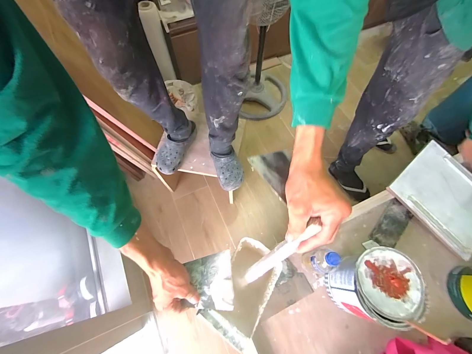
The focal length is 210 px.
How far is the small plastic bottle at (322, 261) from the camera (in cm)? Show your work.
Opposite edges: (302, 260), (341, 260)
Real size: about 11.0 cm
Apparent size = 341 - 302 = 39 px
Depth = focal length * real size / apparent size = 210 * 11.0 / 39 = 59.2 cm
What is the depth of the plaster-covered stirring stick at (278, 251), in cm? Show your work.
Opposite edges: (240, 285), (320, 221)
Real size: about 17.6 cm
Apparent size = sqrt((320 - 240)^2 + (285 - 221)^2) = 102 px
Depth = focal length * real size / apparent size = 210 * 17.6 / 102 = 36.2 cm
